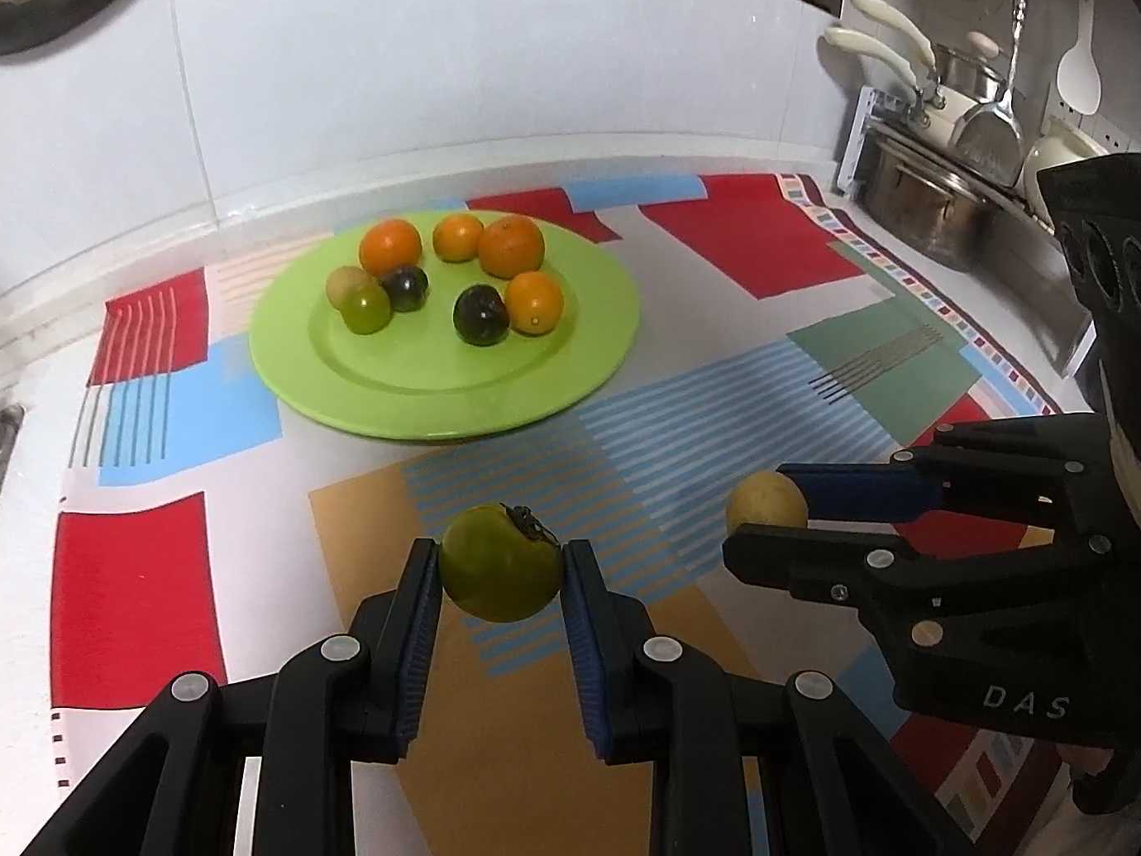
The real-world distance between the green tomato at (x=498, y=563) and the lime-green plate at (x=407, y=380) is approximately 156 millimeters.
Edge to edge, the green tomato at (x=498, y=563) spans 28 millimeters.
Measured from the camera, the lime-green plate at (x=407, y=380) is 247 millimeters away.
